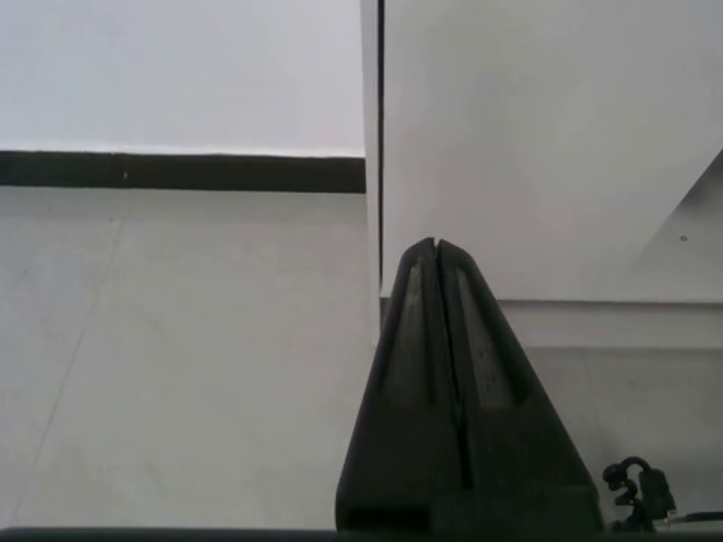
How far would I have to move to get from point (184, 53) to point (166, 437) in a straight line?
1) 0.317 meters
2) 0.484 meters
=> 2
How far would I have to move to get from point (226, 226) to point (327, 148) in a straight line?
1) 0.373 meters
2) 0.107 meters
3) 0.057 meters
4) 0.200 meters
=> 4
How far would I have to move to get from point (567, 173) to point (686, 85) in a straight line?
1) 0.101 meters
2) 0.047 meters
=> 1
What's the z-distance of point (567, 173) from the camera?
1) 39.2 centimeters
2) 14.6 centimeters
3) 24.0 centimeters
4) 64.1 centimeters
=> 1
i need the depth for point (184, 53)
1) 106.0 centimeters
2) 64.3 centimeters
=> 2
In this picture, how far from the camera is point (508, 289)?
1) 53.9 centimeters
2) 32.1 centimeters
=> 1
